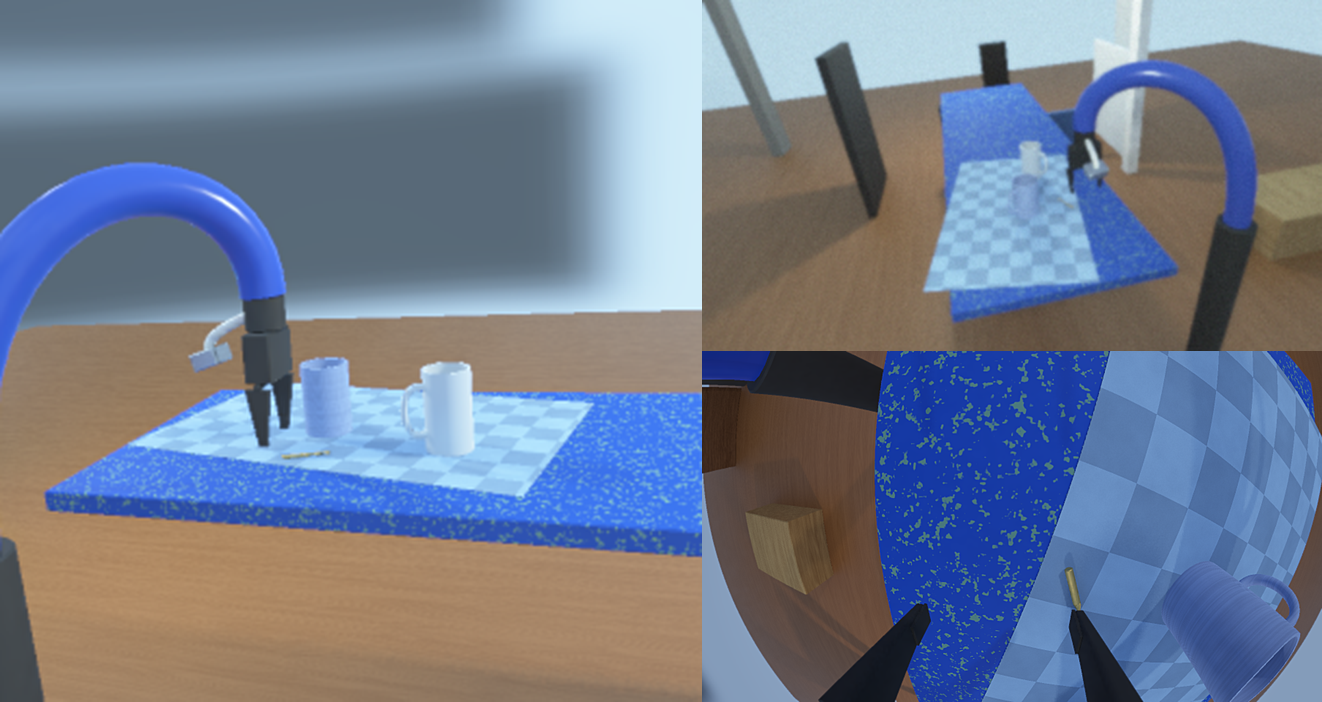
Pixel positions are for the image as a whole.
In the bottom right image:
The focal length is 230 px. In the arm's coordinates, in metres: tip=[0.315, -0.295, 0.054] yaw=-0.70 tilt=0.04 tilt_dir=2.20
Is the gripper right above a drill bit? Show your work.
Drill bit: at (1072, 587)
Spot straight below the gripper: (1005, 574)
Gap right in the picture ≈ 0.047 m
Gap up in the picture ≈ -0.005 m
Picture right, in the arm's axes = (cos(yaw), sin(yaw)) = (cos(-0.70), sin(-0.70)) = (0.765, -0.644)
Picture up, in the arm's axes = (-sin(yaw), cos(yaw)) = (0.644, 0.765)
Move = gap right × picture right + gap up × picture up = 0.047 × (0.765, -0.644) + (-0.005) × (0.644, 0.765) = (0.033, -0.034) m
Goal = tip + move = (0.315, -0.295) + (0.033, -0.034) = (0.348, -0.329) m
Distance to move = √(0.033² + (-0.034)²) = 0.047 m
Lined up (within 0.02 m)? 0.047 ≥ 0.02, so no
